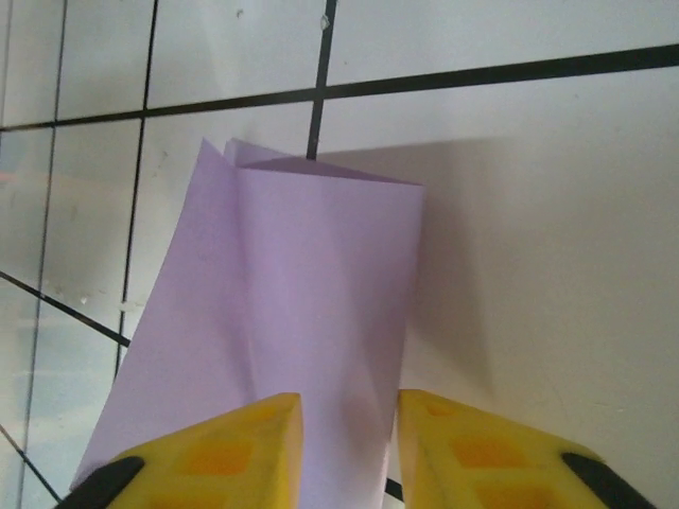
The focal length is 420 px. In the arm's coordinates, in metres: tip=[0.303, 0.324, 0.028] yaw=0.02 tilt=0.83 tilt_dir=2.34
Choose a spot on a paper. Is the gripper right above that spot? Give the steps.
Paper: at (281, 292)
Going straight down, the gripper lands at: (377, 402)
Offset right in the image ≈ -0.028 m
Offset up in the image ≈ 0.029 m
Image right, in the arm's axes = (cos(yaw), sin(yaw)) = (cos(0.02), sin(0.02)) = (1.000, 0.020)
Image up, in the arm's axes = (-sin(yaw), cos(yaw)) = (-0.020, 1.000)
Move = offset right × image right + offset up × image up = -0.028 × (1.000, 0.020) + 0.029 × (-0.020, 1.000) = (-0.029, 0.028) m
New position = tip + move = (0.303, 0.324) + (-0.029, 0.028) = (0.274, 0.352) m
Distance to move = √((-0.029)² + 0.028²) = 0.040 m
Lined up (within 0.02 m)? 0.040 ≥ 0.02, so no
